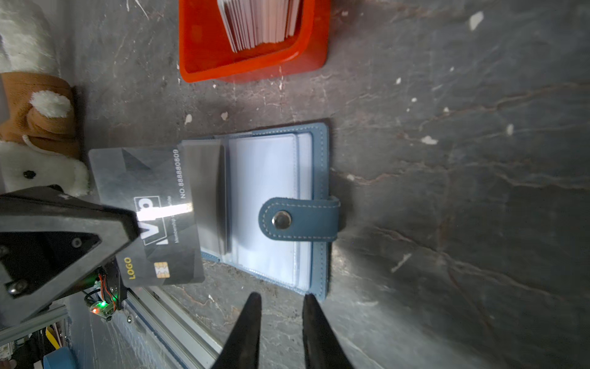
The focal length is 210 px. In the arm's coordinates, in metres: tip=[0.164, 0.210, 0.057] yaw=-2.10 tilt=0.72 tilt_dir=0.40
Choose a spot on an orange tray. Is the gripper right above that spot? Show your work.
Orange tray: at (210, 60)
Spot straight below the gripper: (319, 267)
Offset right in the picture ≈ -0.074 m
Offset up in the picture ≈ 0.128 m
Picture right, in the arm's axes = (cos(yaw), sin(yaw)) = (cos(-2.10), sin(-2.10)) = (-0.505, -0.863)
Picture up, in the arm's axes = (-sin(yaw), cos(yaw)) = (0.863, -0.505)
Move = offset right · picture right + offset up · picture up = -0.074 · (-0.505, -0.863) + 0.128 · (0.863, -0.505) = (0.148, -0.001) m
Target = tip + move = (0.164, 0.210) + (0.148, -0.001) = (0.312, 0.209) m
Distance to move = √(0.148² + (-0.001)²) = 0.148 m
Lined up (within 0.02 m)? 0.148 ≥ 0.02, so no
